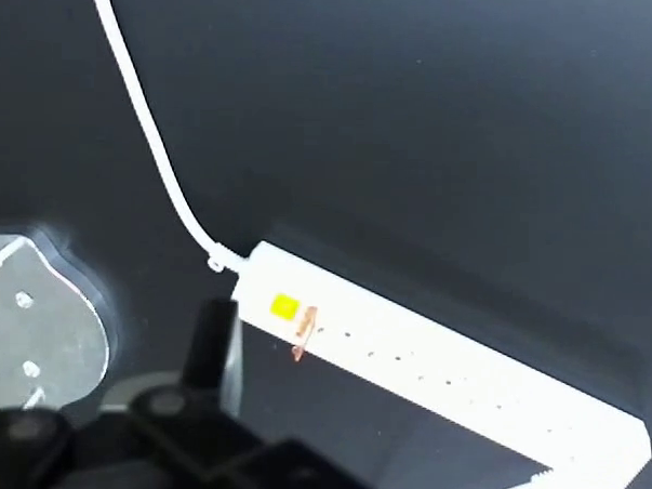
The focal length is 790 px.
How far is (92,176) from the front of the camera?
61.3 cm

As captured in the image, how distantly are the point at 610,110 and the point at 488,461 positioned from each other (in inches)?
11.89

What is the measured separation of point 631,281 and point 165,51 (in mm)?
365

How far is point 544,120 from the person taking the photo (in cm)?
52.6

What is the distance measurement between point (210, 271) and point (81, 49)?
0.629ft

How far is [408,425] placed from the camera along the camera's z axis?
653 millimetres

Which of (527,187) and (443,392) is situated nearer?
(527,187)

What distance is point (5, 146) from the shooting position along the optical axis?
0.616 metres

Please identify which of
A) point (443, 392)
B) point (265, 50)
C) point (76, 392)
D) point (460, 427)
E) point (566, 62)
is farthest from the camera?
point (76, 392)

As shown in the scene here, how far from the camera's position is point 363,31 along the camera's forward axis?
1.719 ft

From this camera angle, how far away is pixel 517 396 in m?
0.583

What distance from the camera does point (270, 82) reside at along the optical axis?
55.1cm

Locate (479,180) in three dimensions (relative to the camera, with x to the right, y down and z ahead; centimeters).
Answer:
(10.6, -4.5, 55.2)

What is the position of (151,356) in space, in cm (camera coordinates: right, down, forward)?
(-15.0, 9.6, 67.8)

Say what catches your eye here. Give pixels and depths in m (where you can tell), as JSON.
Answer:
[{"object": "thick white cord", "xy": [131, 78]}, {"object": "table", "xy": [532, 88], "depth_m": 0.518}]

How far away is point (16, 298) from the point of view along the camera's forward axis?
65.4 cm

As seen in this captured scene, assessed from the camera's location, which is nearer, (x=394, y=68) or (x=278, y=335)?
(x=394, y=68)

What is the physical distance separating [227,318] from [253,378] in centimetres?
53.0
